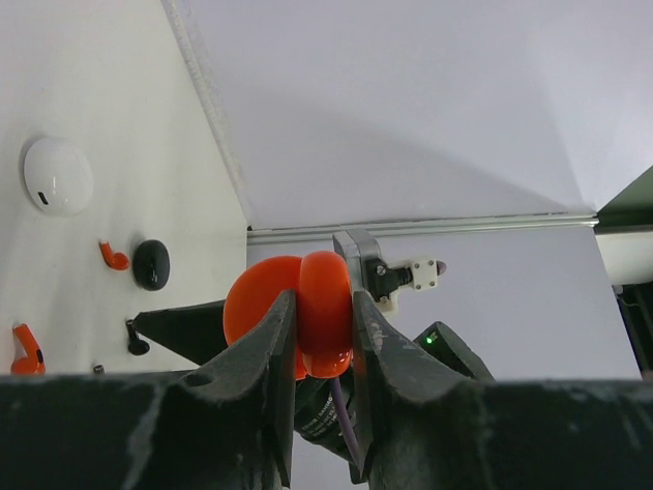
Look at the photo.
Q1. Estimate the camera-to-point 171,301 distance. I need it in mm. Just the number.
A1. 460

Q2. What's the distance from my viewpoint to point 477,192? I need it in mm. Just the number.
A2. 953

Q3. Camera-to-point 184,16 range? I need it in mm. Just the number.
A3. 507

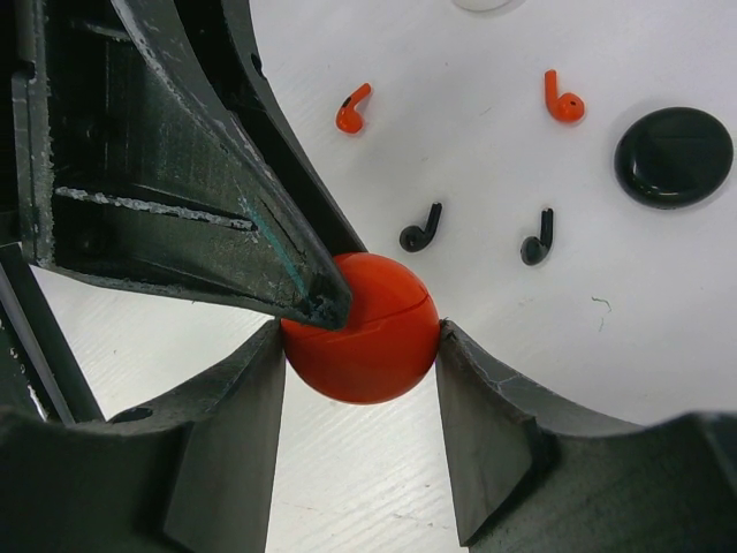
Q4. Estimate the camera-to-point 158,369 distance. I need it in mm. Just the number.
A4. 304

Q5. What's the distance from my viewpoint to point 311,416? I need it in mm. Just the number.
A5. 270

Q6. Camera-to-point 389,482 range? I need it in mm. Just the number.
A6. 254

